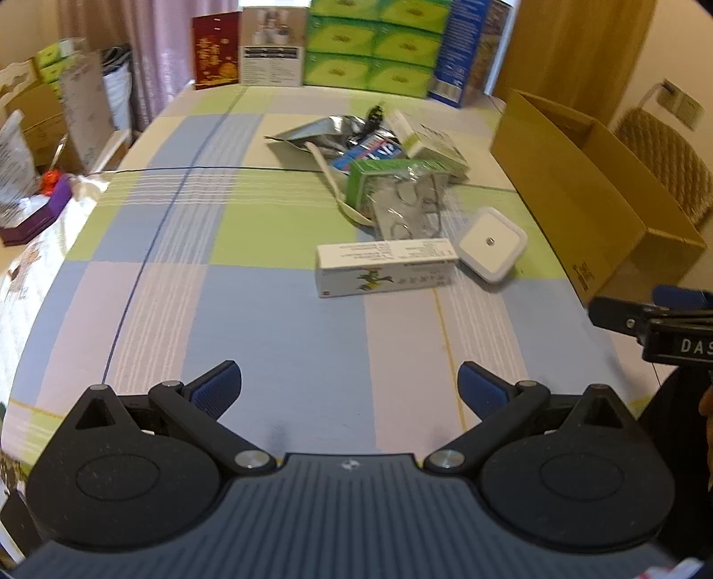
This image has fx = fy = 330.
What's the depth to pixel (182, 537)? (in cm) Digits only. 3.6
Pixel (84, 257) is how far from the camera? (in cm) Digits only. 28.6
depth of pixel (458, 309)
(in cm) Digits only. 30.5
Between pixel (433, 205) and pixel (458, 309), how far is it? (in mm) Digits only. 113
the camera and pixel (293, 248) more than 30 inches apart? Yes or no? no
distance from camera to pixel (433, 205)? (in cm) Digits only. 33.7
